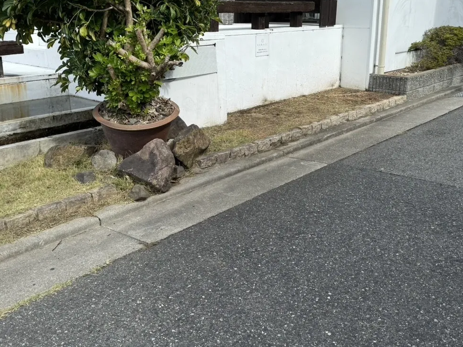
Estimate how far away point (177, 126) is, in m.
5.434
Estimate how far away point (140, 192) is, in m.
4.387
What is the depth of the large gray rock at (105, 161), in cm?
482.0
